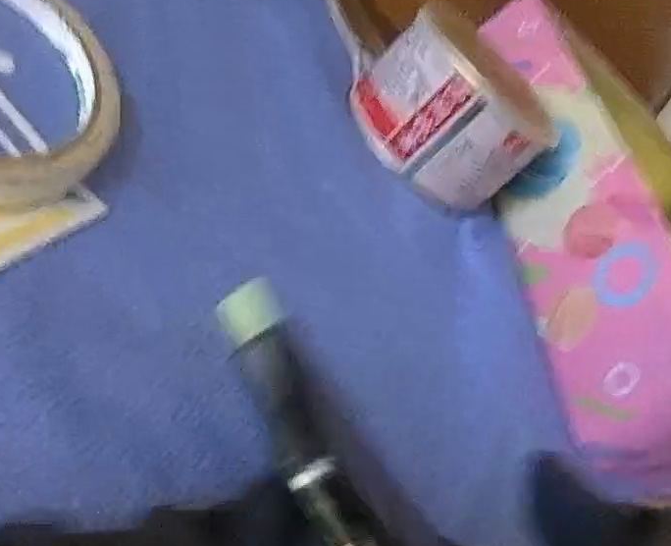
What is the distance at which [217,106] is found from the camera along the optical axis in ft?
0.802

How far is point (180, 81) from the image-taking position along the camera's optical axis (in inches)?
9.37

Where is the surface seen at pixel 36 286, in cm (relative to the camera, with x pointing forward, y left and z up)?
(15.0, 6.5, -0.3)

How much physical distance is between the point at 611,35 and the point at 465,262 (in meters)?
0.388

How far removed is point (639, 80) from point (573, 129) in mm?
340

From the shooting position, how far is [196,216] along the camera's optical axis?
0.202 metres

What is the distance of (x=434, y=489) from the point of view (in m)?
0.200

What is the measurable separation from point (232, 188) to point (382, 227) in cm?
7.1

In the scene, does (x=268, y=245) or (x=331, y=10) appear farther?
(x=331, y=10)

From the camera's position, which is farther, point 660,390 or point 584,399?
point 584,399

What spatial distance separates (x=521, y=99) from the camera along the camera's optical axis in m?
0.319

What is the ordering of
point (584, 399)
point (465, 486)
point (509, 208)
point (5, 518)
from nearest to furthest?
1. point (5, 518)
2. point (465, 486)
3. point (584, 399)
4. point (509, 208)

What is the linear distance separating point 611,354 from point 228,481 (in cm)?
18.8

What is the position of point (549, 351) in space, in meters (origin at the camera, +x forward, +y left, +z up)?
(0.309, -0.094, -0.034)

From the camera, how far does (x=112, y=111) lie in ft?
0.633

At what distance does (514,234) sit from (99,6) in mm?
224

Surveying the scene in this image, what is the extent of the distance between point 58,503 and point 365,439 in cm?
9.2

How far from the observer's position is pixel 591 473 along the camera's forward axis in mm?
274

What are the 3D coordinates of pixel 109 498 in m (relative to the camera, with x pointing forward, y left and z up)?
(0.132, 0.045, -0.043)

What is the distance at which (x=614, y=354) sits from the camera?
0.926 feet

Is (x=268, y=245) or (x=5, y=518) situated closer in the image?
(x=5, y=518)

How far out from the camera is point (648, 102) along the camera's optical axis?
654 millimetres

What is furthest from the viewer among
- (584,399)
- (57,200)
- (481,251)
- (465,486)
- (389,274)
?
(481,251)
